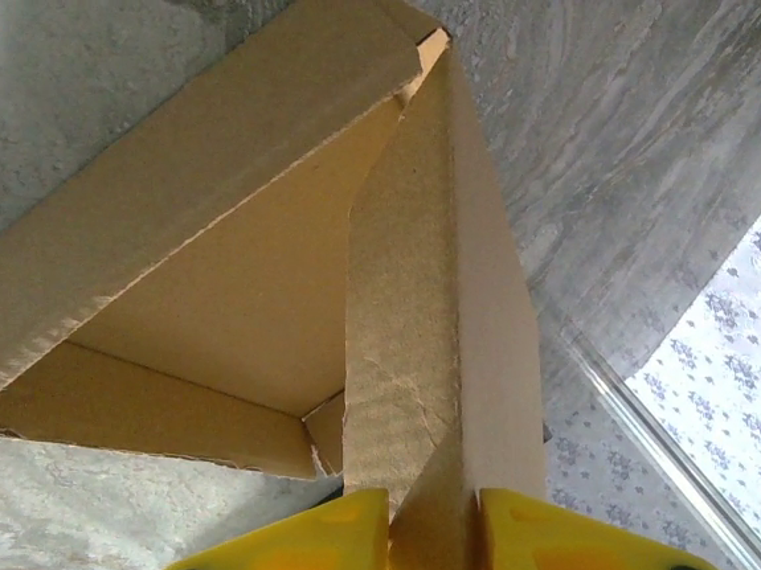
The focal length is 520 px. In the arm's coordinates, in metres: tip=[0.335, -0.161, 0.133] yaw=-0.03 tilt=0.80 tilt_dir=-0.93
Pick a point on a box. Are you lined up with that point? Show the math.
Box: pixel (281, 265)
Where the gripper would land if it went straight down: (389, 448)
Offset right in the picture ~ 0.006 m (as if seen from straight overhead; perspective puts the point's pixel left of the landing spot)
Offset up in the picture ~ -0.058 m (as if seen from straight overhead; perspective puts the point's pixel above the landing spot)
Picture right, in the arm's axes = (cos(yaw), sin(yaw)) = (cos(-0.03), sin(-0.03)) = (1.000, -0.030)
Picture up, in the arm's axes = (-sin(yaw), cos(yaw)) = (0.030, 1.000)
Move = offset right * picture right + offset up * picture up = 0.006 * (1.000, -0.030) + (-0.058) * (0.030, 1.000) = (0.004, -0.058) m
New position = tip + move = (0.335, -0.161) + (0.004, -0.058) = (0.339, -0.219) m
Length of the move = sqrt(0.004**2 + (-0.058)**2) = 0.058 m
Lined up (within 0.02 m)? 0.058 >= 0.02, so no
